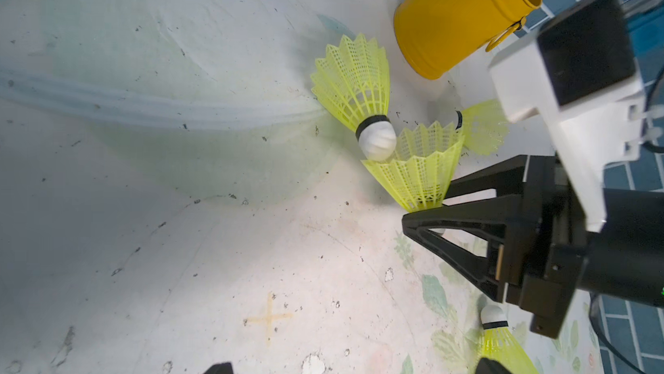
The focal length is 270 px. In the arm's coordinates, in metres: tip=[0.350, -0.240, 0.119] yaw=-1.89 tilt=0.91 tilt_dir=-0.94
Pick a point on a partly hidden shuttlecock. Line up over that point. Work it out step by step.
Partly hidden shuttlecock: pixel (350, 78)
Where the gripper would land: (257, 325)
Error right in the picture ≈ 0.044 m
Error up in the picture ≈ 0.166 m
Picture right, in the arm's axes = (cos(yaw), sin(yaw)) = (cos(-1.89), sin(-1.89)) = (-0.314, -0.949)
Picture up, in the arm's axes = (-sin(yaw), cos(yaw)) = (0.949, -0.314)
Move = error right × picture right + error up × picture up = 0.044 × (-0.314, -0.949) + 0.166 × (0.949, -0.314) = (0.144, -0.094) m
Goal = tip + move = (0.350, -0.240) + (0.144, -0.094) = (0.494, -0.334) m
Distance to move = √(0.144² + (-0.094)²) = 0.172 m
Lined up before moving (within 0.02 m)? 0.172 ≥ 0.02, so no
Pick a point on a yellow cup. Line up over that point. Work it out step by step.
Yellow cup: pixel (465, 7)
Where the gripper would land: (257, 325)
Error right in the picture ≈ 0.147 m
Error up in the picture ≈ 0.258 m
Picture right, in the arm's axes = (cos(yaw), sin(yaw)) = (cos(-1.89), sin(-1.89)) = (-0.314, -0.949)
Picture up, in the arm's axes = (-sin(yaw), cos(yaw)) = (0.949, -0.314)
Move = error right × picture right + error up × picture up = 0.147 × (-0.314, -0.949) + 0.258 × (0.949, -0.314) = (0.199, -0.221) m
Goal = tip + move = (0.350, -0.240) + (0.199, -0.221) = (0.549, -0.461) m
Distance to move = √(0.199² + (-0.221)²) = 0.297 m
Lined up before moving (within 0.02 m)? 0.297 ≥ 0.02, so no
